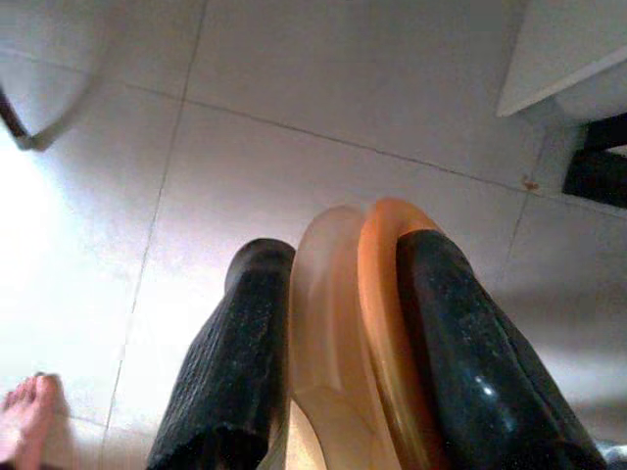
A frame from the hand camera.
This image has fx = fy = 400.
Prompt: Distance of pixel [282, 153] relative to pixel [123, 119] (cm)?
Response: 26.1 centimeters

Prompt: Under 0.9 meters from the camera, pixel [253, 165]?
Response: yes

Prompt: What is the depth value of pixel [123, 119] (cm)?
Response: 64.0 centimeters

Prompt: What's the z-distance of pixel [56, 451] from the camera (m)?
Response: 0.680 meters

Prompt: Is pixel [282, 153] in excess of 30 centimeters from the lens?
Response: yes

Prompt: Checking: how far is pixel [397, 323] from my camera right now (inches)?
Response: 2.8 inches

